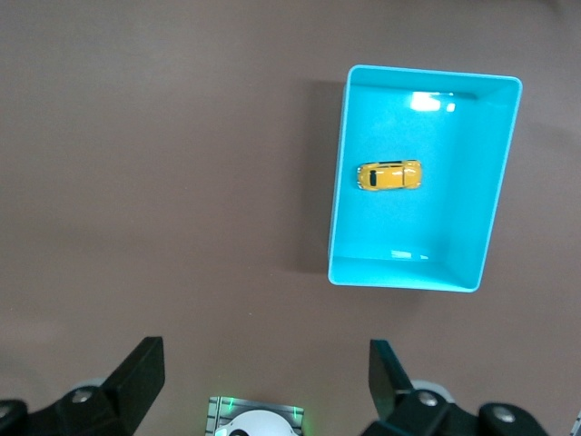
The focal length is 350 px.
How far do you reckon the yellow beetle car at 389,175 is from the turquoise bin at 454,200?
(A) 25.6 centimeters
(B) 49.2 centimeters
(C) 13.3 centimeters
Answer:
(C)
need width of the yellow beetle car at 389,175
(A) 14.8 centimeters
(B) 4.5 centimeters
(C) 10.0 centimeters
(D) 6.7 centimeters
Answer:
(B)
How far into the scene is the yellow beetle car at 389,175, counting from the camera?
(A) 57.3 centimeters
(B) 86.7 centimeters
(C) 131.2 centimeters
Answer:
(A)
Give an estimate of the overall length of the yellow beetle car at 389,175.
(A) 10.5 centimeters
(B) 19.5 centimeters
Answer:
(A)
